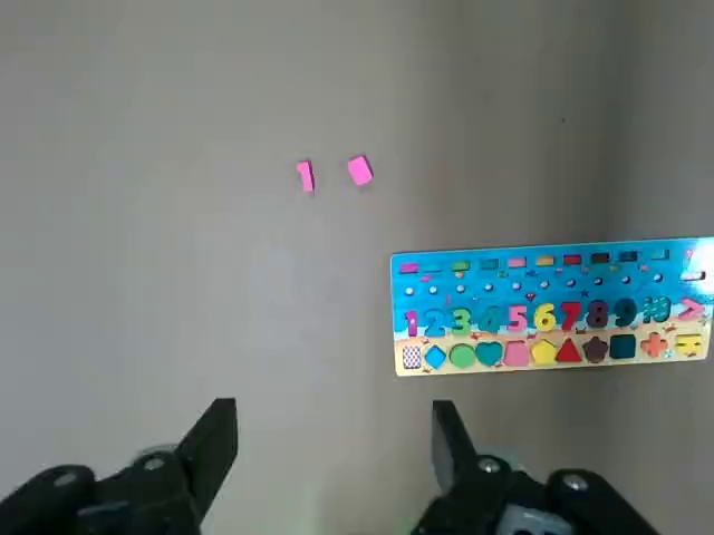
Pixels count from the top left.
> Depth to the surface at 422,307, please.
60.3 cm
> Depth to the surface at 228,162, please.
56.8 cm
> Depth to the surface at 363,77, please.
54.4 cm
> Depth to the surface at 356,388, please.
63.3 cm
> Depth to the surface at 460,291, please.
59.7 cm
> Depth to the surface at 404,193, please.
57.3 cm
